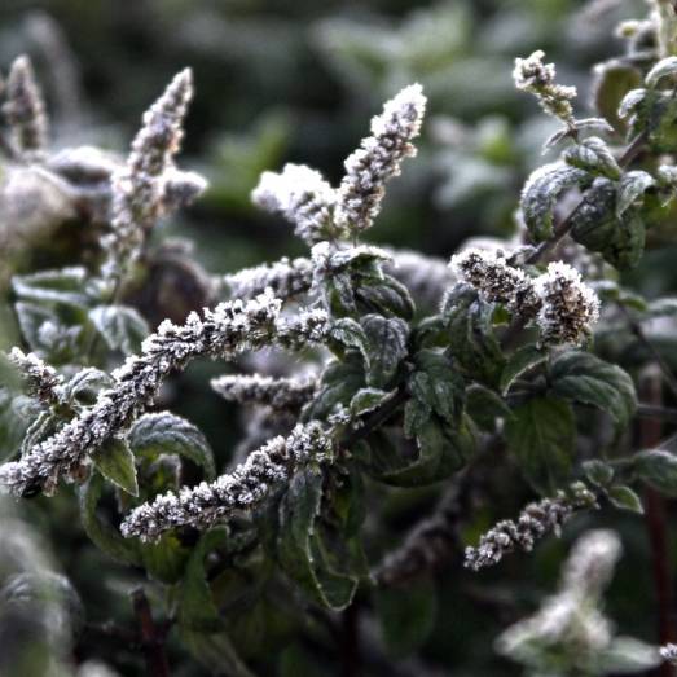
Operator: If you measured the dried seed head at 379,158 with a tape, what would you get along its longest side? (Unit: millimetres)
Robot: 31 millimetres.
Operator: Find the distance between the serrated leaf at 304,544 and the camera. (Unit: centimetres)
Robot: Its depth is about 37 centimetres.
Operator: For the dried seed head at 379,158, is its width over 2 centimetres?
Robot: No.
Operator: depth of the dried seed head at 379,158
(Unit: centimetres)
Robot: Around 37 centimetres.
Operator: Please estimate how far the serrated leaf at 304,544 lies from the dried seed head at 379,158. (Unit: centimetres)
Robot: Estimated: 8 centimetres.
